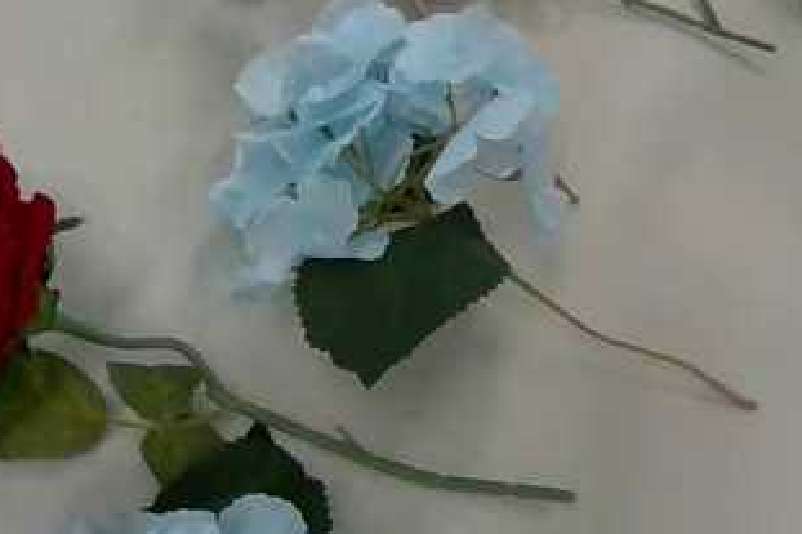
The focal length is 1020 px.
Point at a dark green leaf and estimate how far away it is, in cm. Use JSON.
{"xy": [419, 285], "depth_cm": 37.7}
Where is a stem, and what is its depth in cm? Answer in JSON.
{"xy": [199, 365], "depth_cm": 38.4}
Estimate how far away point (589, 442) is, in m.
0.482
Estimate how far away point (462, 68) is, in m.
0.417
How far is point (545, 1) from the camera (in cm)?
62.4
